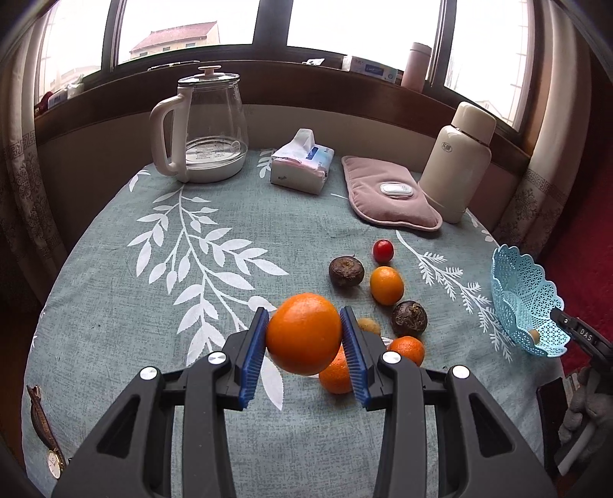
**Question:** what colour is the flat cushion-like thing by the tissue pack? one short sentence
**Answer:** It's a dusty pink.

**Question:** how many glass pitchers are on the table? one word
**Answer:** One

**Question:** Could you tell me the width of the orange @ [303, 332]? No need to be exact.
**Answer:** 34 mm

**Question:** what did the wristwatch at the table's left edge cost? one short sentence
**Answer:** I can't tell its price from the photo.

